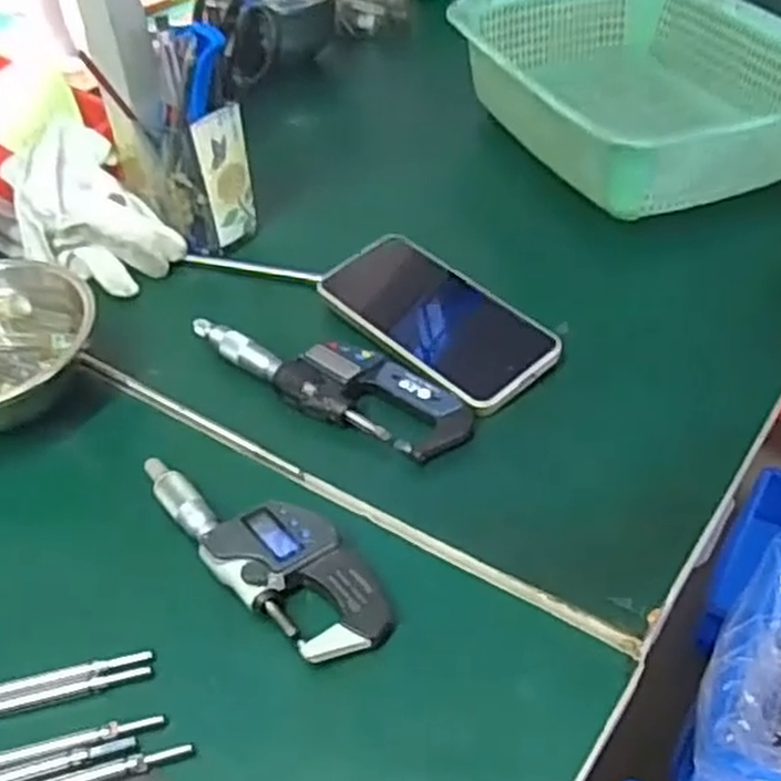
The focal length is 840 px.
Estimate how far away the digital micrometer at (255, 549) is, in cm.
42.0
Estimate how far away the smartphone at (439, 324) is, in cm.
52.1
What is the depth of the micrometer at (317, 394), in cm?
50.7
